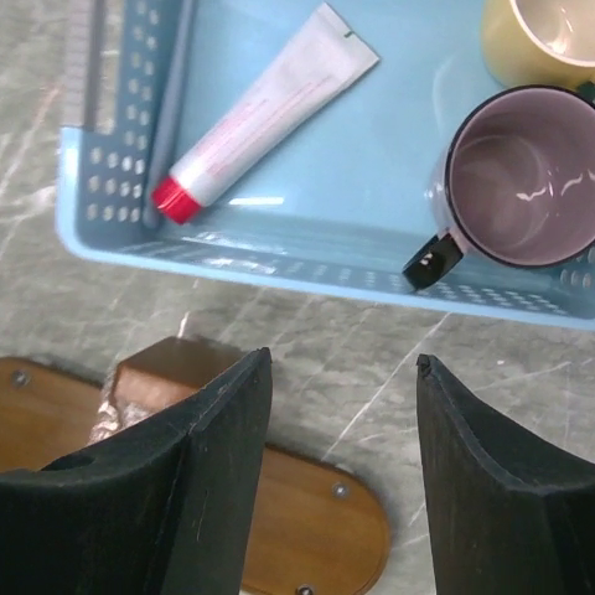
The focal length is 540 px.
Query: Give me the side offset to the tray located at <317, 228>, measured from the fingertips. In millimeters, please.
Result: About 24 mm to the left, I think.
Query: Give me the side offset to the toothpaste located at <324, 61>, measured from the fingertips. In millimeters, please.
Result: About 18 mm to the left, I think.
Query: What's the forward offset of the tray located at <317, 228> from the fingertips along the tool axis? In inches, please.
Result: About 7.0 in.
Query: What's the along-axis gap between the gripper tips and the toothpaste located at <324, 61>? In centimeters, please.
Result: About 24.0 cm.
